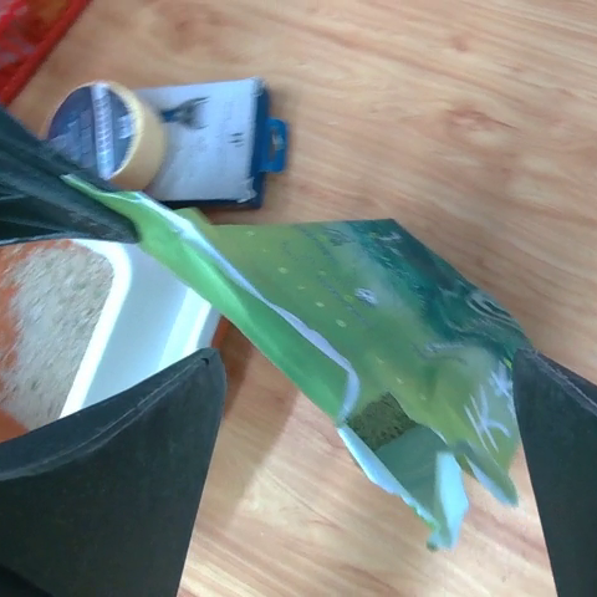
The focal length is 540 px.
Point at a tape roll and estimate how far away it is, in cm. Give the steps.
Pixel: (105, 129)
Endpoints: (63, 100), (161, 165)
Span in pixels = sqrt((161 - 63)**2 + (165 - 100)**2) = 118 px
True span ~ 10.4 cm
Depth = focal length * true span / span in pixels = 540 * 10.4 / 118 = 47.6 cm
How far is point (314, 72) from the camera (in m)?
0.51
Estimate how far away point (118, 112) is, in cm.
46.2
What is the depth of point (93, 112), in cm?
46.8
